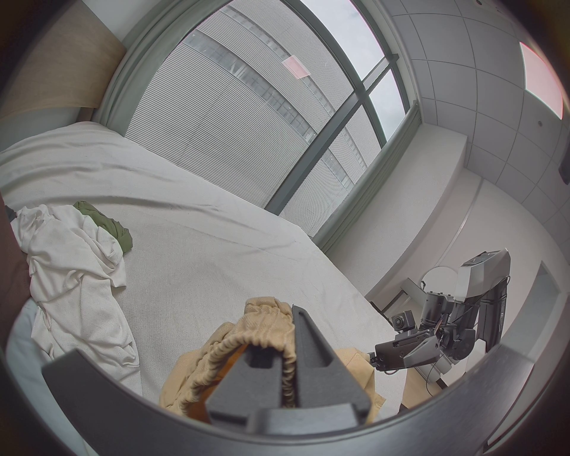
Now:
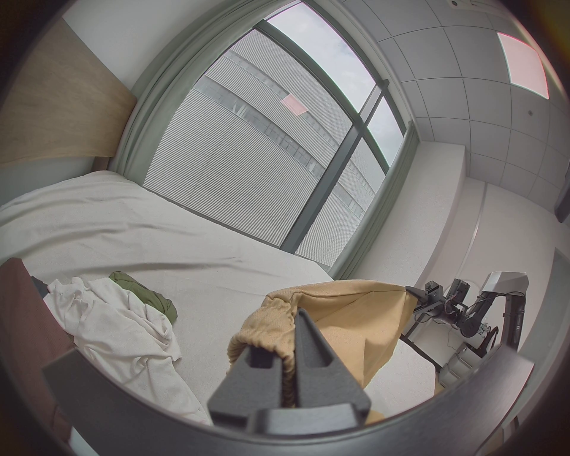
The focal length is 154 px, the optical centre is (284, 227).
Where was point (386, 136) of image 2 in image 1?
[388, 107]
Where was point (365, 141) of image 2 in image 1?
[364, 110]
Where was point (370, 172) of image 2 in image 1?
[364, 143]
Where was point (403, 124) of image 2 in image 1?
[407, 101]
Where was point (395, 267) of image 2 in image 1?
[379, 242]
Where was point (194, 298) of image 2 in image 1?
[156, 233]
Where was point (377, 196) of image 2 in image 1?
[370, 169]
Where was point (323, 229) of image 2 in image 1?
[310, 194]
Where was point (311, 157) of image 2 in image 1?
[305, 117]
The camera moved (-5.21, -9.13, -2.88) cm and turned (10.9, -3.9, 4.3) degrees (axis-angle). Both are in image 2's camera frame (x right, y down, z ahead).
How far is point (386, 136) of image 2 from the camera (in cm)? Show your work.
In image 1: (388, 107)
Lens distortion: too large to triangulate
Estimated depth ~ 168.1 cm
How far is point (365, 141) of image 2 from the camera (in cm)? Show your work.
In image 1: (364, 110)
Lens distortion: too large to triangulate
Estimated depth ~ 155.4 cm
